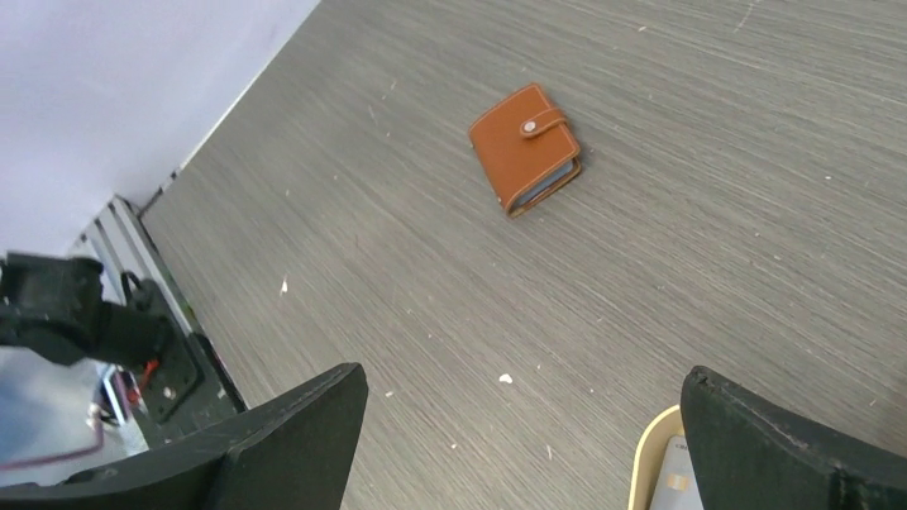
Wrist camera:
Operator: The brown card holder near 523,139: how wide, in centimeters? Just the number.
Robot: 7.8
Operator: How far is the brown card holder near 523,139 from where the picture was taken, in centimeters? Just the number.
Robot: 45.4
